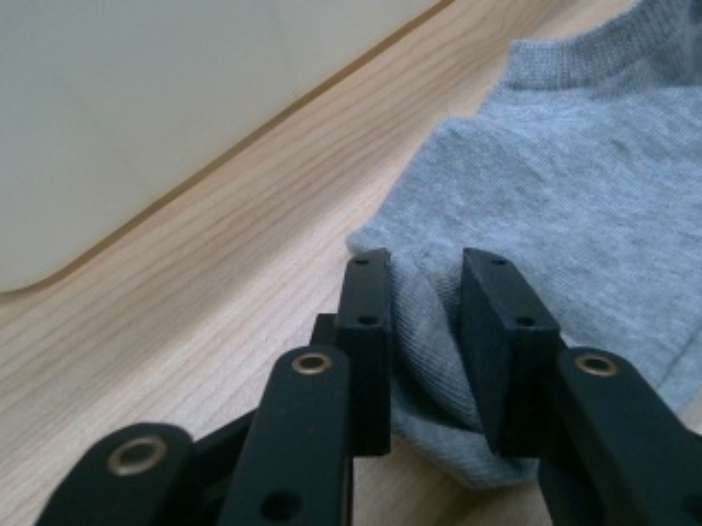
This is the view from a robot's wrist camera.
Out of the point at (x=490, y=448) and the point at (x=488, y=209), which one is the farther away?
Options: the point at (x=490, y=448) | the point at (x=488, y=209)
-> the point at (x=488, y=209)
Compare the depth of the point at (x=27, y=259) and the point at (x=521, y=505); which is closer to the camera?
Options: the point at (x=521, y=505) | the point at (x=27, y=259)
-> the point at (x=521, y=505)
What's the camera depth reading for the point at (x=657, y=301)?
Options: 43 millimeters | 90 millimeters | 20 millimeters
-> 90 millimeters
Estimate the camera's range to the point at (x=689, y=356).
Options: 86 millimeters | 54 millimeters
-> 86 millimeters
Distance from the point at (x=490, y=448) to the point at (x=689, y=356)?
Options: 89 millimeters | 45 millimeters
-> 45 millimeters
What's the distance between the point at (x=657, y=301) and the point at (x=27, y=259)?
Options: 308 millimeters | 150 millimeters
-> 150 millimeters
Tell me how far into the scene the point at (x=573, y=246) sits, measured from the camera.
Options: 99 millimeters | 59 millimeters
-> 99 millimeters
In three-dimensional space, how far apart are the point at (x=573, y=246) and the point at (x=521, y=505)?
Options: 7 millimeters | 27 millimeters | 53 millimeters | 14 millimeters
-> 53 millimeters
